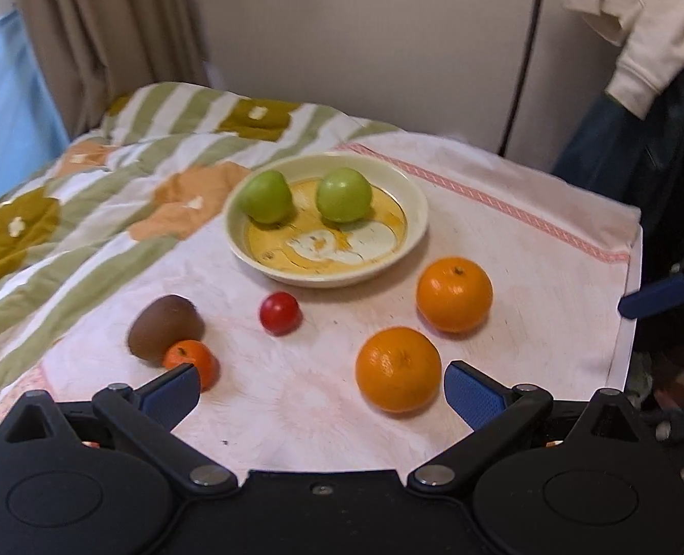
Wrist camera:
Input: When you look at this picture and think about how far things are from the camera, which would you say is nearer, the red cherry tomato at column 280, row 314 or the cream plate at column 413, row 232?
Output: red cherry tomato
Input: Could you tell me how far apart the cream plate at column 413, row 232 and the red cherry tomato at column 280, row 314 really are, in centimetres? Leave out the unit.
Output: 14.8
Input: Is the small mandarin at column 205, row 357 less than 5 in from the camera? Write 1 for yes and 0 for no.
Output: 0
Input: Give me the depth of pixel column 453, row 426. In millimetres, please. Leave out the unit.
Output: 247
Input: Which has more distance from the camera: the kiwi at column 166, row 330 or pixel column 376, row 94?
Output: pixel column 376, row 94
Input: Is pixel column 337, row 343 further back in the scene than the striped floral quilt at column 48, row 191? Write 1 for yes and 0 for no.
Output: 0
